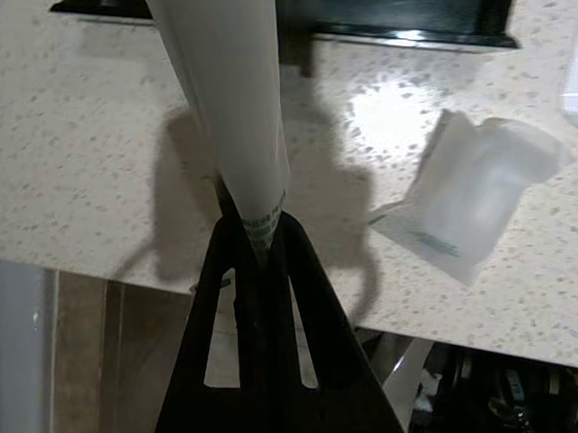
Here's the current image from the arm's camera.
In this image, the depth of the spot at pixel (575,156) is roughly 0.303 meters.
The image puts the spot at pixel (342,285) at a depth of 0.320 meters.
Along the camera's viewing axis, the spot at pixel (11,325) is 0.614 meters out.
The z-distance from the camera to the spot at pixel (76,192) is 0.319 meters.
